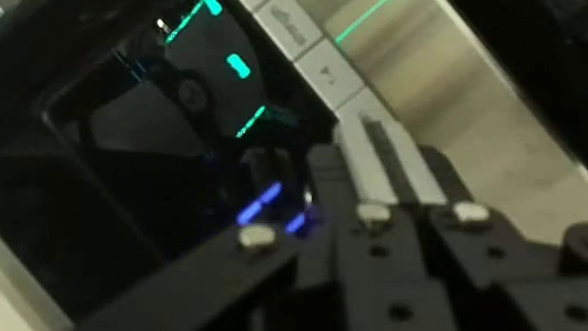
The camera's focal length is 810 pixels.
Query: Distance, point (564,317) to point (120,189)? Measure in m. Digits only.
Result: 0.123
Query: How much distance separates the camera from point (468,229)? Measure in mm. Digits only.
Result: 131
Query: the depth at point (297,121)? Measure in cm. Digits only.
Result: 21.0
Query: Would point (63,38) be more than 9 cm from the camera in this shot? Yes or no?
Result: Yes
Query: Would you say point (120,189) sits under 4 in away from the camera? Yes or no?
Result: No
